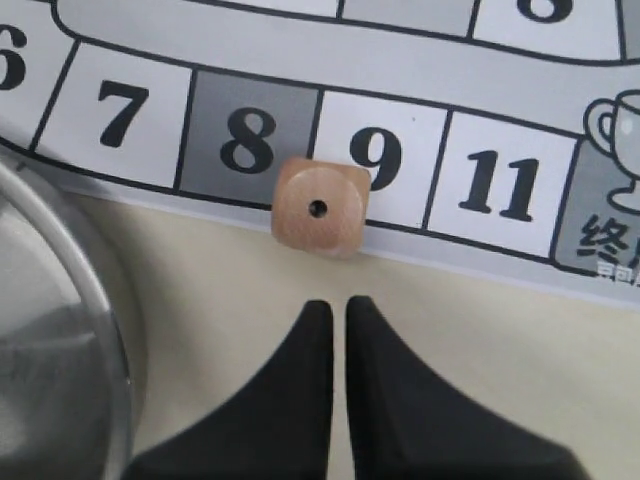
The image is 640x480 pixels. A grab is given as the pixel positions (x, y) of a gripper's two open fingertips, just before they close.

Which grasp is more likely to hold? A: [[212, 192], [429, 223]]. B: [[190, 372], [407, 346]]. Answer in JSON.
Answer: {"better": "A", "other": "misses"}

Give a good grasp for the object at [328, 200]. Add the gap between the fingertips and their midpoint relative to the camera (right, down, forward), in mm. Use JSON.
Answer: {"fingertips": [[247, 198], [394, 212]], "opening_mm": 52, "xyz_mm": [1, -5, 174]}

